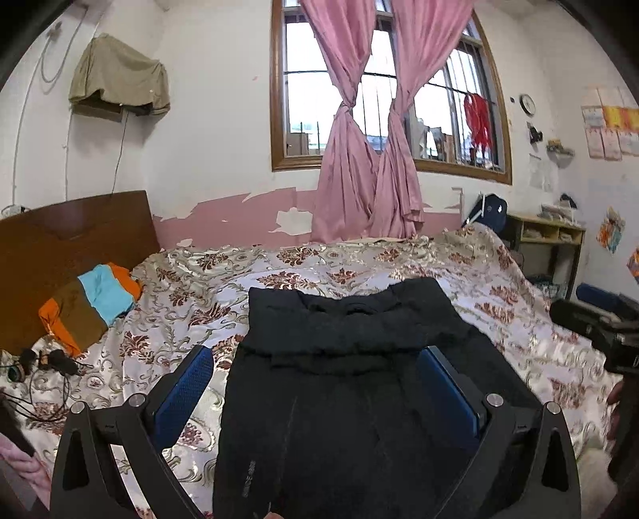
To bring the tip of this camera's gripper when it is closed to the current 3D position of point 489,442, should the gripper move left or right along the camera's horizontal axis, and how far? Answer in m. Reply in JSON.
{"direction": "right", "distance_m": 0.050}

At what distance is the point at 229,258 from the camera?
1196 mm

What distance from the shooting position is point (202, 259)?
1.22m

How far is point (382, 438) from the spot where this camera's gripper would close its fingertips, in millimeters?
241

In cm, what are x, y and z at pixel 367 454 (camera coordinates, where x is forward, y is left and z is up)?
(24.6, -6.5, -22.1)

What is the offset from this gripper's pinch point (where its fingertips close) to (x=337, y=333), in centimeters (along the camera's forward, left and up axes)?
(32.2, -4.0, -7.0)

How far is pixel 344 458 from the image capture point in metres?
0.24

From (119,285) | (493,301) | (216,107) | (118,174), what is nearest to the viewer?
(493,301)

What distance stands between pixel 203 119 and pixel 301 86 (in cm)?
65.5

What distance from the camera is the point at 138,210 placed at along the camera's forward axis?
3.932 feet

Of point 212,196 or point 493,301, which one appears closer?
point 493,301

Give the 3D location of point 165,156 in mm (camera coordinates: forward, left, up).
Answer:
(1266, 1000, 805)

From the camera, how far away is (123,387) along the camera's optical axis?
1.341 ft

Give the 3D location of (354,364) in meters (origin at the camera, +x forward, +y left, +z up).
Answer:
(0.427, -0.071, -0.158)

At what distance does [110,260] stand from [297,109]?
4.578ft

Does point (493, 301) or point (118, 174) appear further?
point (118, 174)

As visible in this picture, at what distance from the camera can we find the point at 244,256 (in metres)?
1.21

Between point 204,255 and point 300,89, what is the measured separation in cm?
119.6

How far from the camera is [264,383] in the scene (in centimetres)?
37.5

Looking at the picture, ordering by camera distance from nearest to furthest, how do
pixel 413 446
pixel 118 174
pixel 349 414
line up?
1. pixel 413 446
2. pixel 349 414
3. pixel 118 174

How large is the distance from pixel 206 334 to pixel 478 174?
73.62 inches

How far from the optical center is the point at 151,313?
775 millimetres

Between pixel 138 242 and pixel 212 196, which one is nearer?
pixel 138 242

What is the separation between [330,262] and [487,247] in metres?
0.87

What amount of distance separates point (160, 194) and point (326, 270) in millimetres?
1245

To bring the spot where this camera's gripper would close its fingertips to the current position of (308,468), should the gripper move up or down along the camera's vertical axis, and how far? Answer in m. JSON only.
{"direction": "down", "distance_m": 0.199}

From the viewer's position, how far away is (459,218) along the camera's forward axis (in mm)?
1481
